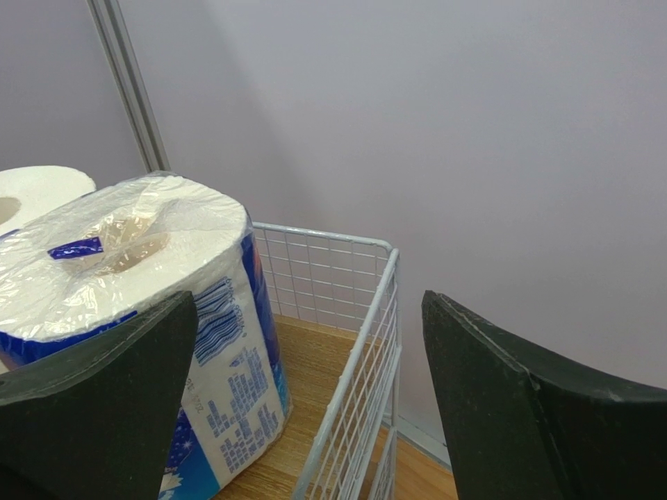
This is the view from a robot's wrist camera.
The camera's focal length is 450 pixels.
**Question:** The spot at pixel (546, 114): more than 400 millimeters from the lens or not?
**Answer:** no

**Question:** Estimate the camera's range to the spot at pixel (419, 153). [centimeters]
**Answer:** 41.9 centimeters

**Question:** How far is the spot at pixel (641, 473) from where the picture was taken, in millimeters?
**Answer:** 57 millimeters

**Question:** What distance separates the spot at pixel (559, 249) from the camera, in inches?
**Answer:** 14.9 inches

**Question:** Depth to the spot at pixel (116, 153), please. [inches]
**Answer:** 28.0 inches

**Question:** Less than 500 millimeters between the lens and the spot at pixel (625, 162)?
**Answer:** yes

